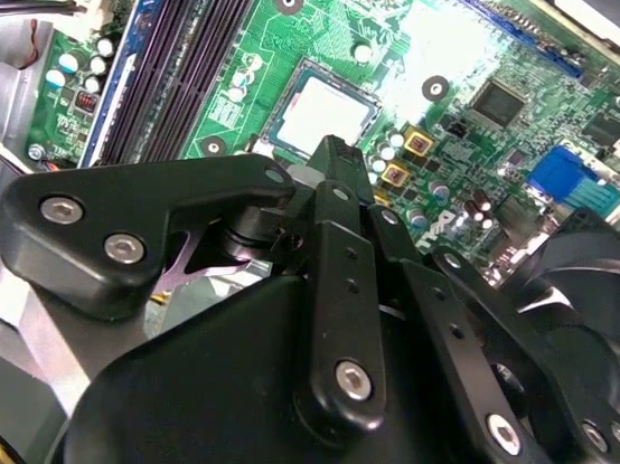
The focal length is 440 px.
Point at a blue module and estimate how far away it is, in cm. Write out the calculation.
Position in the image: (562, 176)
Opposite edges: (541, 162), (612, 209)
Size in pixels = sqrt((612 - 541)^2 + (209 - 162)^2) = 85 px
True size: about 3.7 cm
Depth = focal length * true size / size in pixels = 440 * 3.7 / 85 = 19.2 cm
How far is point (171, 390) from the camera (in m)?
0.057
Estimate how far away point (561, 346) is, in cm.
15.1
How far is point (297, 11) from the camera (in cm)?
18.3
